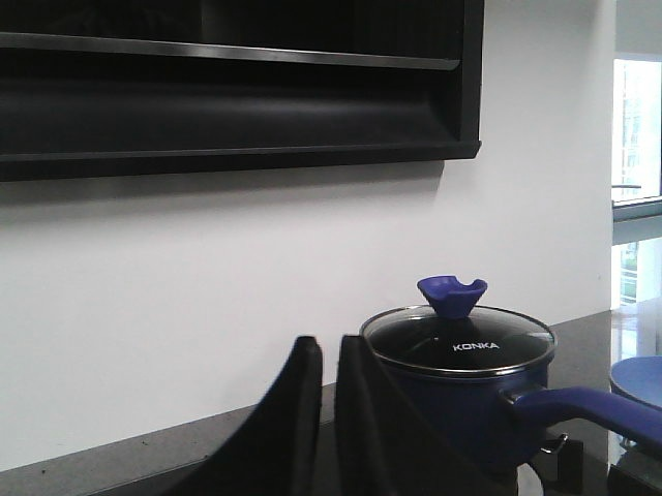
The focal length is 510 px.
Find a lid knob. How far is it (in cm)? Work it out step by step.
Position in the image: (451, 299)
Edge pixels: (422, 293), (477, 300)
Span in the image = sqrt((477 - 422)**2 + (300 - 293)**2) = 55 px
Real span ~ 4.8 cm
Depth = focal length * real span / span in the image = 510 * 4.8 / 55 = 44.5 cm
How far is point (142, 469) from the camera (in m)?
0.524
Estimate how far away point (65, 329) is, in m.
0.540
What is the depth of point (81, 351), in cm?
55.0
